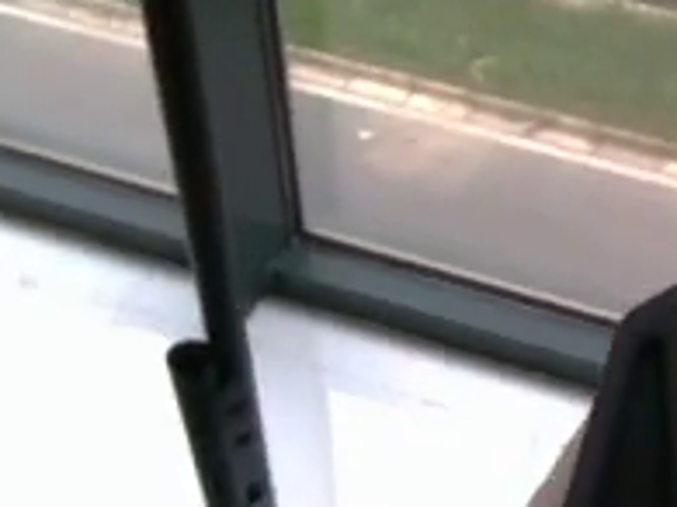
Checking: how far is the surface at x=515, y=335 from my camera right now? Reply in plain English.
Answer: The z-distance from the camera to the surface at x=515, y=335 is 1.55 meters.
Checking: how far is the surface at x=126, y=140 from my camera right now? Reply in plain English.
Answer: The z-distance from the camera to the surface at x=126, y=140 is 1.79 meters.
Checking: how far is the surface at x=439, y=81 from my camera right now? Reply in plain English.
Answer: The z-distance from the camera to the surface at x=439, y=81 is 1.48 meters.
